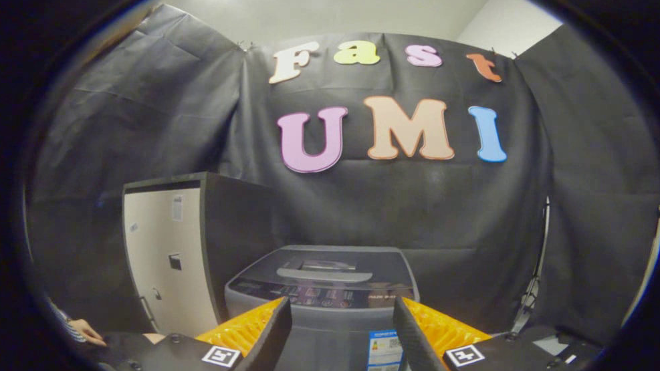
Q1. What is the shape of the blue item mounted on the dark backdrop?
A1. It is shaped like the capital letter I.

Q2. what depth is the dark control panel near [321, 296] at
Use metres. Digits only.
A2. 0.382

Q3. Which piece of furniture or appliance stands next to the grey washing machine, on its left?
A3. A cabinet with a light front and dark sides stands to the left of the washing machine.

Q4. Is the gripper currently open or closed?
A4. It is open.

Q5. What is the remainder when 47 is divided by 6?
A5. The remainder is 5.

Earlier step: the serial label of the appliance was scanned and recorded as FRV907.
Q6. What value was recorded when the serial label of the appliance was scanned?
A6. The recorded serial label value was FRV907.

